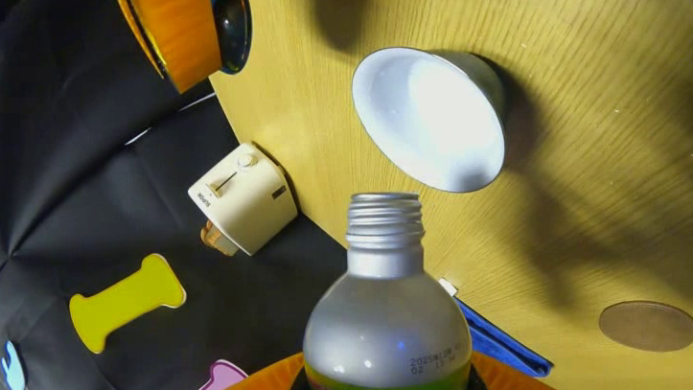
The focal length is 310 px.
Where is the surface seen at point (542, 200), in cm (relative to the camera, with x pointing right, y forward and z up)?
(11.8, 16.2, -0.2)

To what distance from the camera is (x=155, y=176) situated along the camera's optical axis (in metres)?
0.71

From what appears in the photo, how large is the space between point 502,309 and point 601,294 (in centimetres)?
17.3

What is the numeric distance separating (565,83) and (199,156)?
810 millimetres

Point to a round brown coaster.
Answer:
(647, 325)

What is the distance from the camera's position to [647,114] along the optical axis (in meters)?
0.07

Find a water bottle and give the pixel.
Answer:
(388, 328)

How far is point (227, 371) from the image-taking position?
0.42 m

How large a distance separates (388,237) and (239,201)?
46.8 centimetres

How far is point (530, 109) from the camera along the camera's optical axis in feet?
0.41

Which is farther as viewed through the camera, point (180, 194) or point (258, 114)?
point (180, 194)

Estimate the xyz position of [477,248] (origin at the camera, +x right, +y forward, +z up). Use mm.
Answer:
(121, 267, -56)

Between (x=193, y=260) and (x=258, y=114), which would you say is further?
(x=193, y=260)

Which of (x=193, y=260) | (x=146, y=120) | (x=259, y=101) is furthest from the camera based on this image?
(x=146, y=120)

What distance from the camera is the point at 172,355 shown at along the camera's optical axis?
429mm

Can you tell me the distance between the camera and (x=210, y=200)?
506 mm

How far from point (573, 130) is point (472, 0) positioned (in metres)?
0.08

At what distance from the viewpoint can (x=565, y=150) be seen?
125mm

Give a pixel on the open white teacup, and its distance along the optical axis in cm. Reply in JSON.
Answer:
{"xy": [431, 117], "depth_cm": 14.1}

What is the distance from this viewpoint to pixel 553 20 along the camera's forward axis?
8.2 centimetres
